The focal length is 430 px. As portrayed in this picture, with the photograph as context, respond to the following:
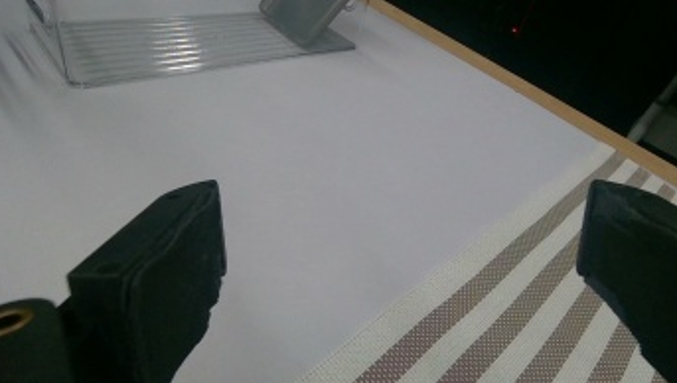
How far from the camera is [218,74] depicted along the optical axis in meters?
0.325

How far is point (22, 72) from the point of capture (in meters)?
0.276

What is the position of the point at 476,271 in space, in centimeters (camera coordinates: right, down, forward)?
(7.5, 4.3, 22.9)

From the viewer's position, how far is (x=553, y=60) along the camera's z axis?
1.586 m

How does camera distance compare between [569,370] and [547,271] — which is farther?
[547,271]

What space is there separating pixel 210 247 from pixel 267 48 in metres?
0.324

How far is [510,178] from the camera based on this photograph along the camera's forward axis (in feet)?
0.997

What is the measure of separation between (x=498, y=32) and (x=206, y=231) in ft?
6.060

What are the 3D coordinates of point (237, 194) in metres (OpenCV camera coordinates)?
(-0.054, 0.001, 0.237)

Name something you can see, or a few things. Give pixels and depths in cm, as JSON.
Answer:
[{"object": "stand", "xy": [180, 44], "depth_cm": 34.4}]

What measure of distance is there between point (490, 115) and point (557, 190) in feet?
0.323

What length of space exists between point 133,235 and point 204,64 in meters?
0.291

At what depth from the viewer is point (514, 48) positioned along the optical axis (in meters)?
1.770

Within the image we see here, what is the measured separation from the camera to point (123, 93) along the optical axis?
28.2 centimetres

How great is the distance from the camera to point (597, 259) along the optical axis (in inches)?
3.35

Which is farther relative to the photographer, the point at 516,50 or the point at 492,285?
the point at 516,50

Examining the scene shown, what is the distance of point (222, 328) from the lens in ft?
0.585
